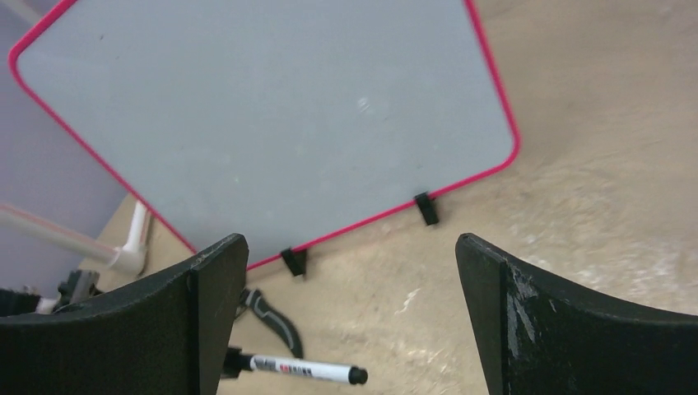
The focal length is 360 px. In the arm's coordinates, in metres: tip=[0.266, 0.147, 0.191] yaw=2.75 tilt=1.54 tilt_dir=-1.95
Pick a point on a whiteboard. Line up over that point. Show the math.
Whiteboard: at (275, 114)
Going straight down, the gripper lands at: (473, 372)
Error right in the image: about -0.077 m
Error up in the image: about 0.171 m
Image right, in the arm's axes = (cos(yaw), sin(yaw)) = (cos(2.75), sin(2.75)) = (-0.924, 0.382)
Image up, in the arm's axes = (-sin(yaw), cos(yaw)) = (-0.382, -0.924)
Move = error right * image right + error up * image up = -0.077 * (-0.924, 0.382) + 0.171 * (-0.382, -0.924) = (0.006, -0.187) m
Target = tip + move = (0.266, 0.147) + (0.006, -0.187) = (0.272, -0.040) m
Distance to move = sqrt(0.006^2 + (-0.187)^2) = 0.187 m
Already lined up (within 0.02 m)? 0.187 >= 0.02, so no
